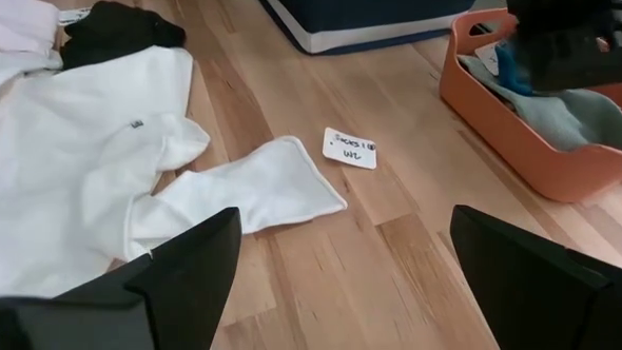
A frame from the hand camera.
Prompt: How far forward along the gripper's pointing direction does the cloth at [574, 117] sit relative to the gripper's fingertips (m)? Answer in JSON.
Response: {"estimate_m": 0.193}

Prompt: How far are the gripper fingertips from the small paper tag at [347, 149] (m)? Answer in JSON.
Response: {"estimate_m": 0.202}

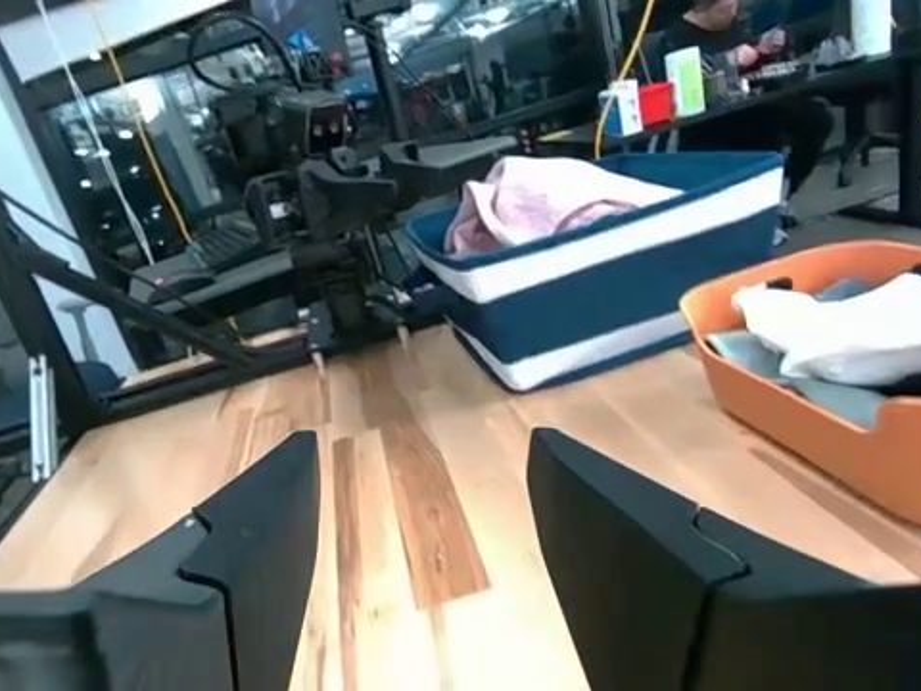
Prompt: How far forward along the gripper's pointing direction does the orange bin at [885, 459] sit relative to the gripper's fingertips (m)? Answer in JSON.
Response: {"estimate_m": 0.156}

